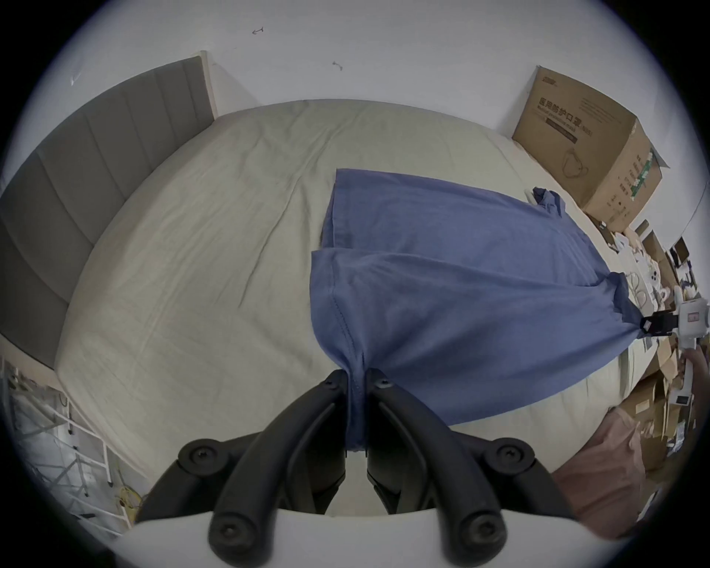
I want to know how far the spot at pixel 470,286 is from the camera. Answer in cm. Along the camera's viewing axis, the spot at pixel 470,286 is 19.4cm out.
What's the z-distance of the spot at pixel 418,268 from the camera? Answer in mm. Along the camera's viewing axis, the spot at pixel 418,268 is 197mm out.
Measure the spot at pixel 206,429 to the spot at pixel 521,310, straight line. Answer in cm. The spot at pixel 206,429 and the spot at pixel 521,310 sit about 34.4cm from each other.
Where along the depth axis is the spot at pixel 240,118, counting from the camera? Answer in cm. The range from the camera to the spot at pixel 240,118 is 55.4cm.
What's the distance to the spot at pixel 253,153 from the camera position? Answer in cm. The spot at pixel 253,153 appears at a camera distance of 36.3cm.
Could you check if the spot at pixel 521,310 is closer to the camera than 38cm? Yes.
